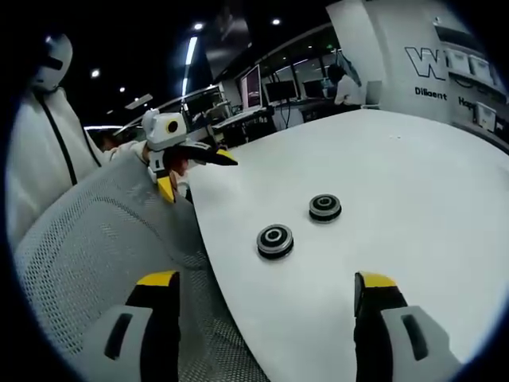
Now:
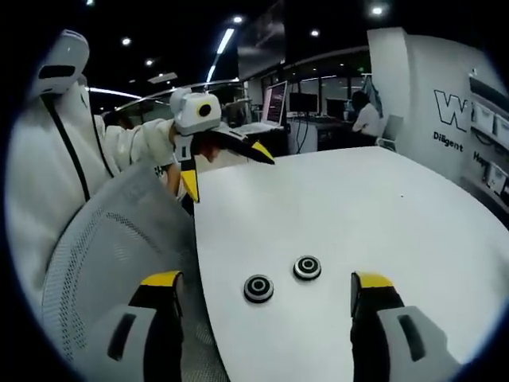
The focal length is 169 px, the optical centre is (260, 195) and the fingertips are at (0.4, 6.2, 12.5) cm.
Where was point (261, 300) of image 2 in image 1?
[280, 253]
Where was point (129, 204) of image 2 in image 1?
[121, 190]
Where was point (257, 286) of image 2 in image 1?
[272, 237]
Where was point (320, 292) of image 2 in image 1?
[341, 232]
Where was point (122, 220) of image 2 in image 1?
[115, 204]
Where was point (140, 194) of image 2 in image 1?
[131, 181]
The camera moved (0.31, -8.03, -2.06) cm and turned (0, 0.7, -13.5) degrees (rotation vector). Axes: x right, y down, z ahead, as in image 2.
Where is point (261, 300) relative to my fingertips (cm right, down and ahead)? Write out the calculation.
Match in image 1: (280, 253)
Lens distortion: too large to triangulate
Depth ~ 20.3 cm
Right of the camera ~ 0.1 cm
Down from the camera ~ 14.6 cm
Offset = (right, down, depth) - fingertips = (0.1, 14.6, 20.3) - (0.4, 6.2, 12.5) = (-0.3, 8.4, 7.8) cm
Is that point where the fingertips would close? no
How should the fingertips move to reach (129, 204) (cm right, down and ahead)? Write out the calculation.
Match in image 1: (121, 190)
Lens distortion: too large to triangulate
Depth ~ 21.7 cm
Right of the camera ~ -21.8 cm
Down from the camera ~ 1.5 cm
Offset = (right, down, depth) - fingertips = (-21.8, 1.5, 21.7) - (0.4, 6.2, 12.5) = (-22.2, -4.7, 9.2) cm
Is that point where the fingertips would close? no
